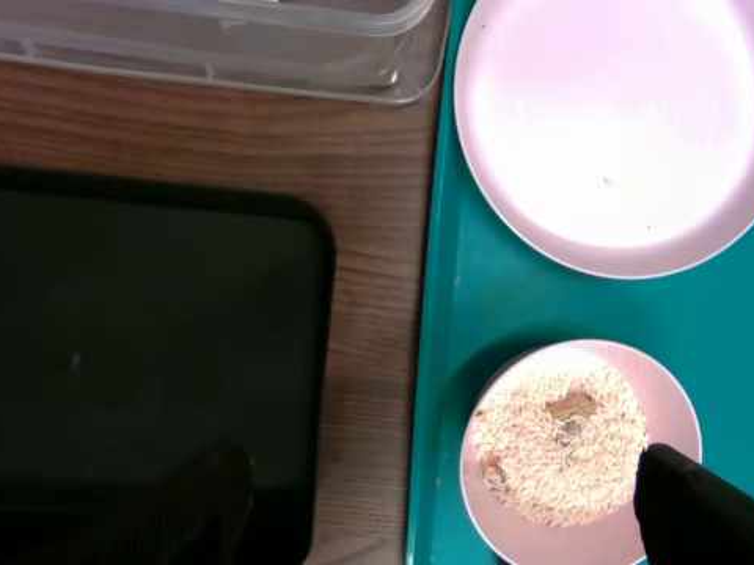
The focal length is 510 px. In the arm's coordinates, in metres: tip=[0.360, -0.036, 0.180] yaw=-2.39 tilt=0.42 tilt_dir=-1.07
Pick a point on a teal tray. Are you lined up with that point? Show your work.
Teal tray: at (753, 322)
Where the gripper would land: (406, 329)
Error right in the image ≈ 0.202 m
Error up in the image ≈ 0.003 m
Image right, in the arm's axes = (cos(yaw), sin(yaw)) = (cos(-2.39), sin(-2.39)) = (-0.731, -0.683)
Image up, in the arm's axes = (-sin(yaw), cos(yaw)) = (0.683, -0.731)
Move = error right * image right + error up * image up = 0.202 * (-0.731, -0.683) + 0.003 * (0.683, -0.731) = (-0.146, -0.140) m
Target = tip + move = (0.360, -0.036) + (-0.146, -0.140) = (0.214, -0.176) m
Length of the move = sqrt((-0.146)^2 + (-0.140)^2) = 0.202 m
Lined up (within 0.02 m)? 0.202 >= 0.02, so no
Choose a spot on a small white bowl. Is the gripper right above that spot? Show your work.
Small white bowl: at (603, 542)
Where the gripper would land: (406, 329)
Error right in the image ≈ 0.101 m
Error up in the image ≈ -0.108 m
Image right, in the arm's axes = (cos(yaw), sin(yaw)) = (cos(-2.39), sin(-2.39)) = (-0.731, -0.683)
Image up, in the arm's axes = (-sin(yaw), cos(yaw)) = (0.683, -0.731)
Move = error right * image right + error up * image up = 0.101 * (-0.731, -0.683) + (-0.108) * (0.683, -0.731) = (-0.148, 0.010) m
Target = tip + move = (0.360, -0.036) + (-0.148, 0.010) = (0.212, -0.026) m
Length of the move = sqrt((-0.148)^2 + 0.010^2) = 0.148 m
Lined up (within 0.02 m)? 0.148 >= 0.02, so no
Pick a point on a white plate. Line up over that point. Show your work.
White plate: at (630, 96)
Where the gripper would land: (406, 329)
Error right in the image ≈ 0.121 m
Error up in the image ≈ 0.128 m
Image right, in the arm's axes = (cos(yaw), sin(yaw)) = (cos(-2.39), sin(-2.39)) = (-0.731, -0.683)
Image up, in the arm's axes = (-sin(yaw), cos(yaw)) = (0.683, -0.731)
Move = error right * image right + error up * image up = 0.121 * (-0.731, -0.683) + 0.128 * (0.683, -0.731) = (-0.001, -0.176) m
Target = tip + move = (0.360, -0.036) + (-0.001, -0.176) = (0.359, -0.212) m
Length of the move = sqrt((-0.001)^2 + (-0.176)^2) = 0.176 m
Lined up to begin with (within 0.02 m)? 0.176 >= 0.02, so no
